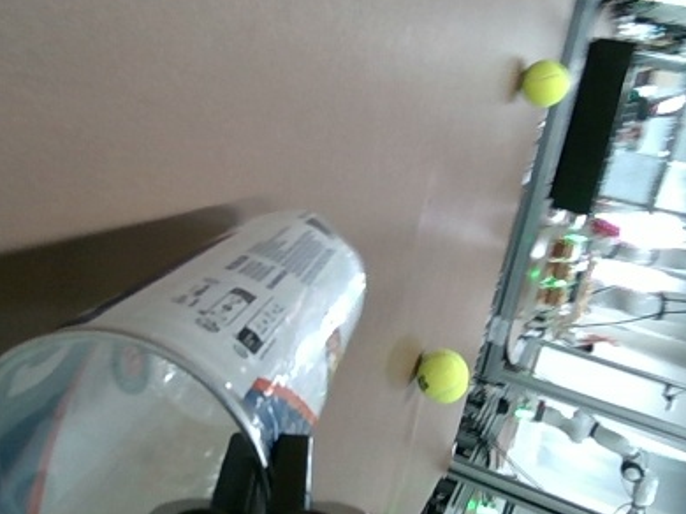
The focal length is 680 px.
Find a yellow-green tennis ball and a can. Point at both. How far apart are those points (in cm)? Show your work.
Yellow-green tennis ball: at (444, 374), depth ~ 86.8 cm
Can: at (108, 418), depth ~ 24.1 cm
Difference across the image ~ 26.3 cm
Depth difference = 86.8 - 24.1 = 62.7 cm
Straight-line distance = sqrt(difference across the image**2 + depth difference**2) = sqrt(26.3**2 + 62.7**2) = 68.0 cm
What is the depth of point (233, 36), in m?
0.29
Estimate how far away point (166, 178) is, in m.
0.28
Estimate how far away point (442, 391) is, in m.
0.87
